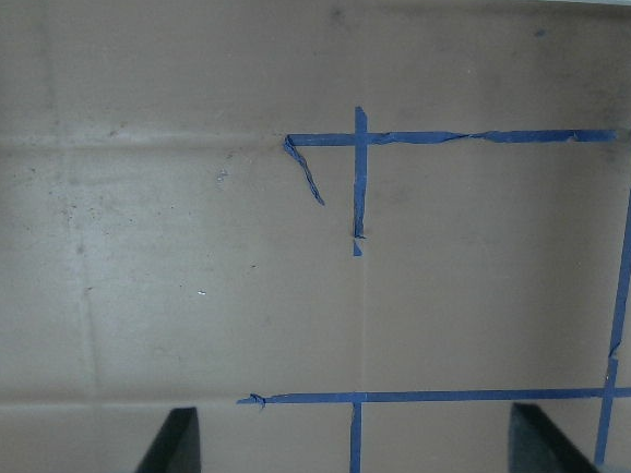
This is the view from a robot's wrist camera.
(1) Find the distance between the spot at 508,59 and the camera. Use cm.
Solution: 41.5
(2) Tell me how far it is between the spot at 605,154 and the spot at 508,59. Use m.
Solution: 0.119
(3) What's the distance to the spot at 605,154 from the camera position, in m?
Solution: 0.434
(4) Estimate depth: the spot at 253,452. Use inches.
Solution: 19.4
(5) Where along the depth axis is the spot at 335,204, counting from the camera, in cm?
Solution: 44.0
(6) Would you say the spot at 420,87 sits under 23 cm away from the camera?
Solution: Nope.
